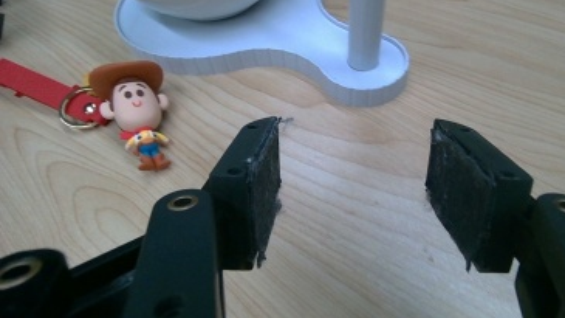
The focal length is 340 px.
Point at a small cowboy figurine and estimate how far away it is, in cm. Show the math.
Position in the image: (124, 82)
Opposite edges: (122, 62), (144, 169)
Size in pixels = sqrt((144 - 122)^2 + (169 - 62)^2) = 109 px
Physical size ≈ 6.4 cm
Distance from the camera = focal length * physical size / size in pixels = 340 * 6.4 / 109 = 20.0 cm
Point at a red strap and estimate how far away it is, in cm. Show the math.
Position in the image: (20, 79)
Opposite edges: (48, 106), (57, 83)
Size in pixels = sqrt((57 - 48)^2 + (106 - 83)^2) = 25 px
Physical size ≈ 1.7 cm
Distance from the camera = focal length * physical size / size in pixels = 340 * 1.7 / 25 = 23.1 cm
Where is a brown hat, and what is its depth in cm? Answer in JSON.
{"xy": [144, 70], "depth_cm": 20.2}
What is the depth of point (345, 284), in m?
0.148
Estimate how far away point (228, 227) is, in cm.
7.6
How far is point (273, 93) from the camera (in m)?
0.222
